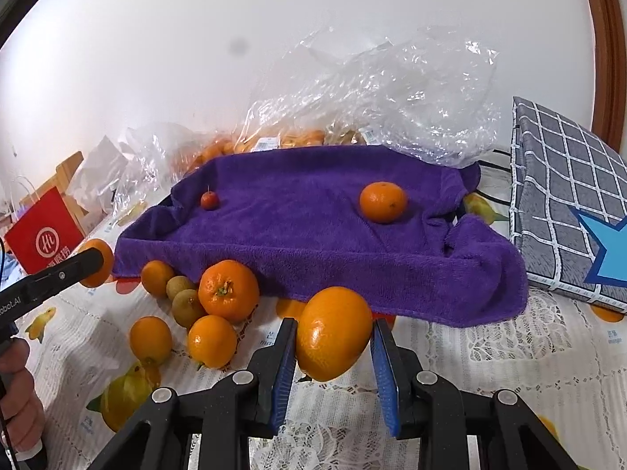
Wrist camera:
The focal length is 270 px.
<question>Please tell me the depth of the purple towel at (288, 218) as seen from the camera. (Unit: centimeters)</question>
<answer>26.6 centimeters.</answer>
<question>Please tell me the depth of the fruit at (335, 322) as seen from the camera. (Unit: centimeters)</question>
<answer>10.4 centimeters.</answer>
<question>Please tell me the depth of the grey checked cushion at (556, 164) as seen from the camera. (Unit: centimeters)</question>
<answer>22.6 centimeters.</answer>
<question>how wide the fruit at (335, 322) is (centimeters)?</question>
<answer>2.9 centimeters.</answer>
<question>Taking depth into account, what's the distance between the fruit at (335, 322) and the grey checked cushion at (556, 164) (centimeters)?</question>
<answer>31.6 centimeters.</answer>
